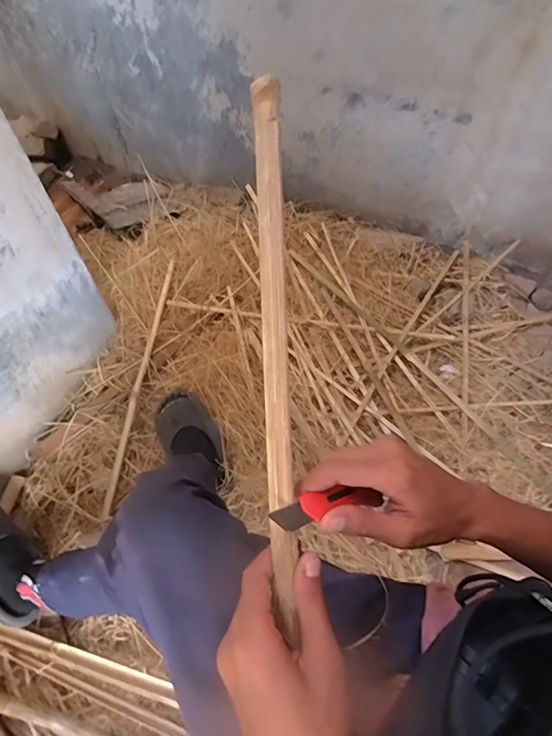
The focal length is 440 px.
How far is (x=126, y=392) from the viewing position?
1076 mm

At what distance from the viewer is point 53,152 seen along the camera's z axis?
1604mm

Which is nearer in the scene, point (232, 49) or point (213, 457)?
point (213, 457)

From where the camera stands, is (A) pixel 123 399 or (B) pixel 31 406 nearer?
(B) pixel 31 406

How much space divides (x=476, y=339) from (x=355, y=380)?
0.354m

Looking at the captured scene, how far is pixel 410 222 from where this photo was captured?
1313 millimetres

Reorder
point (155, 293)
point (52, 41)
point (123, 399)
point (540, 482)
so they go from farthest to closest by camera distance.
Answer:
point (52, 41), point (155, 293), point (123, 399), point (540, 482)

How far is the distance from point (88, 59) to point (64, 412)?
111.0 centimetres

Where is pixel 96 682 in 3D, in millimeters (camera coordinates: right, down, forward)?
(-328, 574, 796)

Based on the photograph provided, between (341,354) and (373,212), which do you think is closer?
(341,354)

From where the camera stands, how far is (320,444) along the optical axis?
0.975 meters

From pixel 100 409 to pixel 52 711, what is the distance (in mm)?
576

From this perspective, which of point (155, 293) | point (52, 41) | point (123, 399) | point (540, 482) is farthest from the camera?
point (52, 41)

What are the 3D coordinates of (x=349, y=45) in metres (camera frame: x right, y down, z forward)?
(0.173, -0.761, 1.030)

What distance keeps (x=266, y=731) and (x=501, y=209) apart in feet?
4.288

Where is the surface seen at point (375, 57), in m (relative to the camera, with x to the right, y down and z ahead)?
(0.233, -0.731, 1.028)

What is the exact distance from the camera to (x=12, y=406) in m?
0.915

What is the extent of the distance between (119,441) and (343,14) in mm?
1100

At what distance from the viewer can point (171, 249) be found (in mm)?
1254

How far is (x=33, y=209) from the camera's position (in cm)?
80.9

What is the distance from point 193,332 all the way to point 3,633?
75.0cm

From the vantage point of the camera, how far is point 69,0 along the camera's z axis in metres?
1.236

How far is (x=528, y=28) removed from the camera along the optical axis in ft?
2.763
